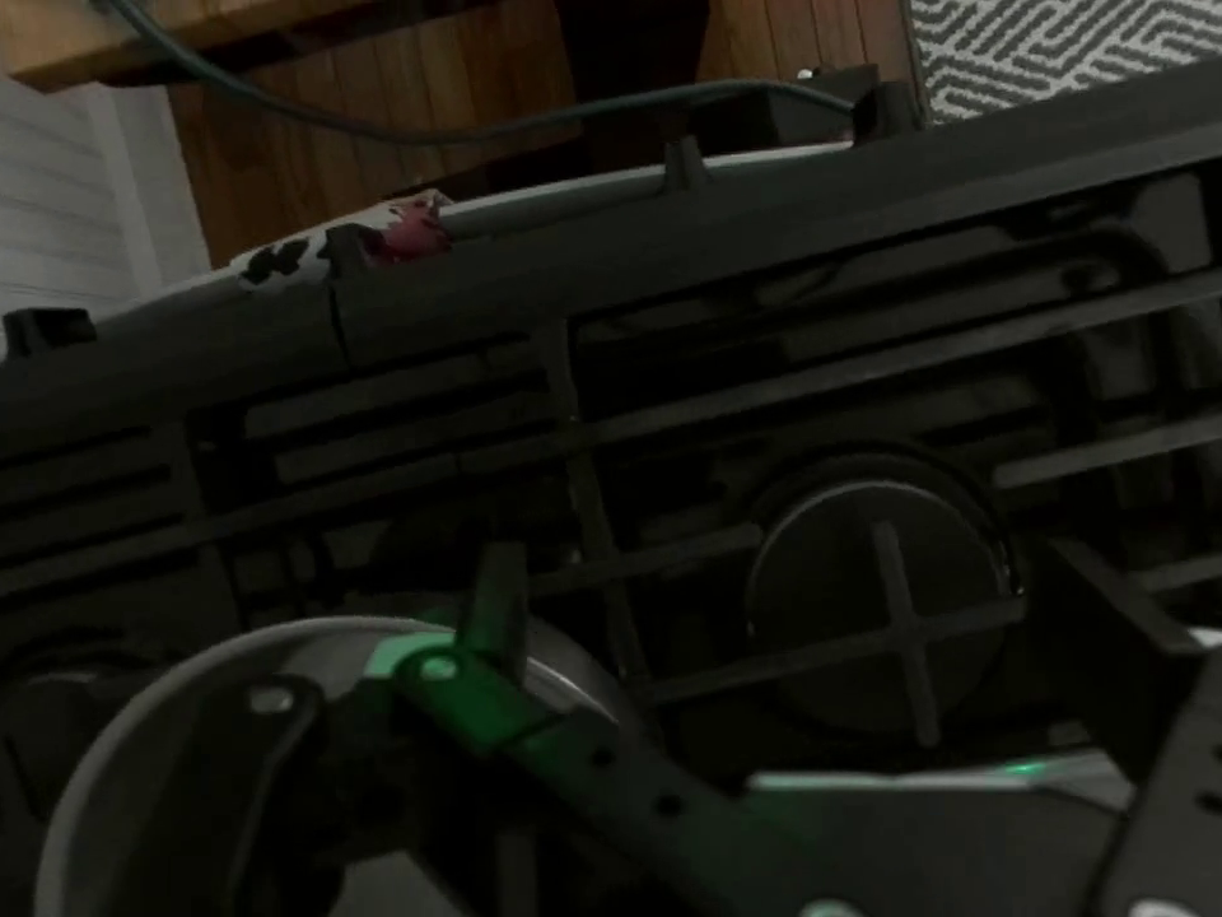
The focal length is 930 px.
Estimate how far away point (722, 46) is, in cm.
128.9
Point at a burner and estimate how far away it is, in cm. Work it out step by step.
Pixel: (833, 526)
Endpoints: (849, 731), (900, 450)
Size in pixels = √((900 − 849)² + (731 − 450)²) = 286 px
True size ≈ 12.0 cm
Depth = focal length × true size ÷ size in pixels = 930 × 12.0 ÷ 286 = 39.0 cm
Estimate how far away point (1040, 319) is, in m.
0.361
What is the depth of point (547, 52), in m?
1.256
